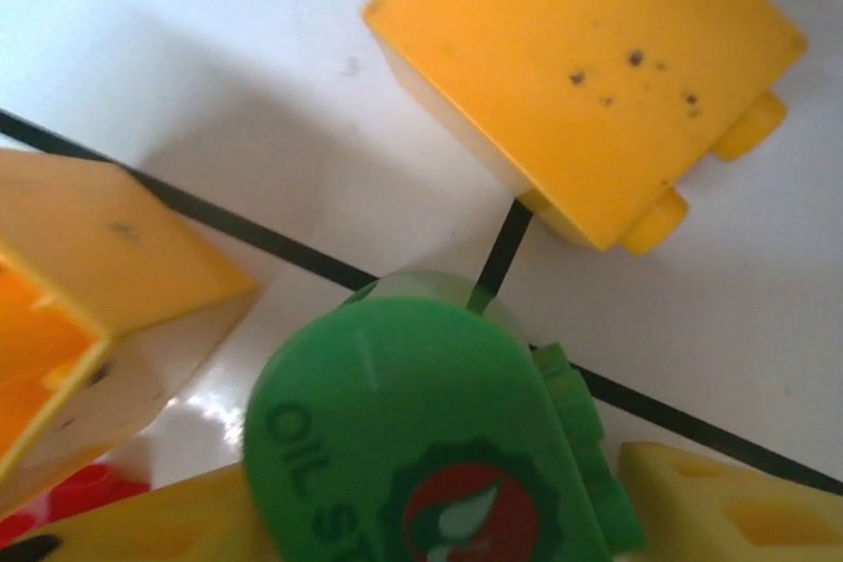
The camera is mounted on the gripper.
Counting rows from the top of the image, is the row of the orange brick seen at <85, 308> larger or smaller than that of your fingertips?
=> Smaller.
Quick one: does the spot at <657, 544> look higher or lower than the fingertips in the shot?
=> Lower.
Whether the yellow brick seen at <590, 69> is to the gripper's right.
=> Yes.
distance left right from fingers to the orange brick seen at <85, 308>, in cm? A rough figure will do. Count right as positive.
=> -4
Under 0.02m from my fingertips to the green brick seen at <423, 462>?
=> No.
